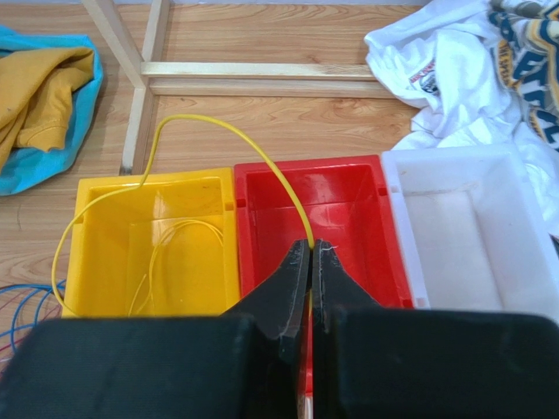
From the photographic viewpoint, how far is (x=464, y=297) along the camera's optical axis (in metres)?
0.334

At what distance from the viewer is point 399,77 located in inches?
14.51

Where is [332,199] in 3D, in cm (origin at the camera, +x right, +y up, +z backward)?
(5.2, 1.0, -36.1)

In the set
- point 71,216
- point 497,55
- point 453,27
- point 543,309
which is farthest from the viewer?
point 71,216

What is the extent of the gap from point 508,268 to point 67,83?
0.436m

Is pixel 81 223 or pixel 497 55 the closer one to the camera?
pixel 81 223

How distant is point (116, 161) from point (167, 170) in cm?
5.4

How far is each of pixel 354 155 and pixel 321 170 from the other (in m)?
0.101

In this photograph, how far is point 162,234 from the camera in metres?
0.366

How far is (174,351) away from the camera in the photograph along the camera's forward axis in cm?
3.3

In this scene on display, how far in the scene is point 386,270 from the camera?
0.922 ft

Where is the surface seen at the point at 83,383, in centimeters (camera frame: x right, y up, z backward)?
(-1.6, -1.4, -3.2)

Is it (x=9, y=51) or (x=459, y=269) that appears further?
(x=9, y=51)

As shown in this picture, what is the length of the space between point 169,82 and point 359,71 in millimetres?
201

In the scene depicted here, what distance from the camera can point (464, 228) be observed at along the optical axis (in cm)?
35.7

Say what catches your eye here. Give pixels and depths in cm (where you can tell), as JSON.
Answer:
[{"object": "yellow bin", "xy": [151, 178], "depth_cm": 30.4}, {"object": "white bin", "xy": [458, 235], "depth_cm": 35.5}, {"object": "red bin", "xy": [344, 201], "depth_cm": 36.8}, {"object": "thin yellow cable", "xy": [227, 125]}]

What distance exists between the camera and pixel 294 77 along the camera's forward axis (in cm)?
38.4

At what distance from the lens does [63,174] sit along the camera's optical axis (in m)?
0.395
